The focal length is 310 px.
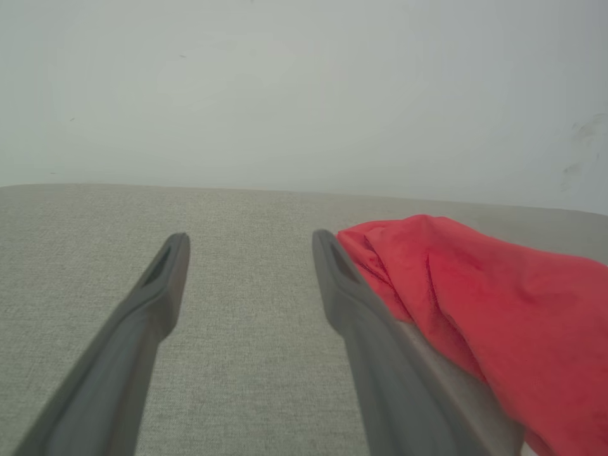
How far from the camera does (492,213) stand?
49.4cm

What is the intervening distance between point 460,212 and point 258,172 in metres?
0.364

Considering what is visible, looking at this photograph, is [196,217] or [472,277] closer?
[472,277]

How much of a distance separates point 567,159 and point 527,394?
754mm

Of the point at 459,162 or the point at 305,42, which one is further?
the point at 459,162

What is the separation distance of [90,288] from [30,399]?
0.093 metres

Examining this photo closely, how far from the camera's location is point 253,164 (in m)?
0.614

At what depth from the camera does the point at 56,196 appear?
1.189 feet

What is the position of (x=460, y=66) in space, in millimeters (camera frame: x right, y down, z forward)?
(284, -296, 584)

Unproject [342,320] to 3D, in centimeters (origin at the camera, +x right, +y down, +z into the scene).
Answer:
(0.9, 2.3, 8.1)

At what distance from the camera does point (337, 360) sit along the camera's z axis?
8.93 inches

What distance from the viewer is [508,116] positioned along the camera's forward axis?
654 mm

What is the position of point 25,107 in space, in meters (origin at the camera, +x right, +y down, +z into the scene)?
(-0.500, -0.217, 0.480)

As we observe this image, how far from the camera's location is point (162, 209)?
1.190 ft

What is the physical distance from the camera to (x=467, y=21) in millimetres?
546

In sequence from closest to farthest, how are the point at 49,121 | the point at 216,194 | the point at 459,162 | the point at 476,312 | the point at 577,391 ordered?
the point at 577,391, the point at 476,312, the point at 216,194, the point at 49,121, the point at 459,162

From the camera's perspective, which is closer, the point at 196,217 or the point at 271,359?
the point at 271,359

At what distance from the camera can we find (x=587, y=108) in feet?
2.210

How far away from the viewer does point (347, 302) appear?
0.079m

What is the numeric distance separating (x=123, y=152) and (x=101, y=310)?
0.439m

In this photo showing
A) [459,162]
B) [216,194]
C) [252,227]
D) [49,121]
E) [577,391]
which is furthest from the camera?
[459,162]

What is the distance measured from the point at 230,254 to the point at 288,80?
37.8 cm

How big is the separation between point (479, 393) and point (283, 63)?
1.718 ft
